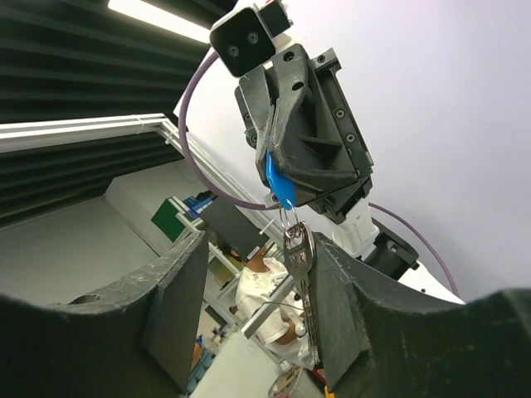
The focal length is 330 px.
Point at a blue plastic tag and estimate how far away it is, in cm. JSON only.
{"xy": [280, 184], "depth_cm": 14.3}
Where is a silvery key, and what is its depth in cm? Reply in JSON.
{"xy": [299, 253], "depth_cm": 14.1}
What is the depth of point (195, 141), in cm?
83.0
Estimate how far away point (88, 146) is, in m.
3.021
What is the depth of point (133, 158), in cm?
374.1
